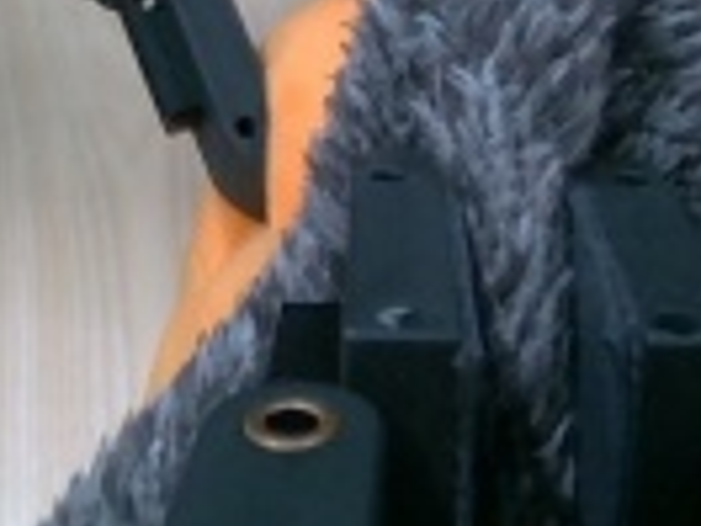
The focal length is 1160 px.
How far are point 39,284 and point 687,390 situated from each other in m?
0.28

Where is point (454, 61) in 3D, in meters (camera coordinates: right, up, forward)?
(0.008, 0.016, 0.089)

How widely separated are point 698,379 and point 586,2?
33mm

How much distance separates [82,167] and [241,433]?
0.987 feet

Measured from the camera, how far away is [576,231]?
8.6 cm

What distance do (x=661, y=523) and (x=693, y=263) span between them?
17 millimetres

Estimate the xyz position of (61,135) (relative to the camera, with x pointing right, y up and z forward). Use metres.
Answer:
(-0.091, 0.041, 0.366)

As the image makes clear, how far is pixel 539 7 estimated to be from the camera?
0.09m

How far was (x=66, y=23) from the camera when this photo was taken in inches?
16.09

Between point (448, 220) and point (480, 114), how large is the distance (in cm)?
1.0

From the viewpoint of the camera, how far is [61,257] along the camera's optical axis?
1.081 feet

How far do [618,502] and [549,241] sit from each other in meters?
0.02

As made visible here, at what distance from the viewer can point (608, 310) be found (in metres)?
0.08

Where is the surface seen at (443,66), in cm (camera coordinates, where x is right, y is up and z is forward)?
(0.7, 1.5, 8.9)

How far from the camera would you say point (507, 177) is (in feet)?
0.28

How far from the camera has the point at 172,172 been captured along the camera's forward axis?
1.144ft

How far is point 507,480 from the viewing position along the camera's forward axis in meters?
0.09

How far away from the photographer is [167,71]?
0.17 meters
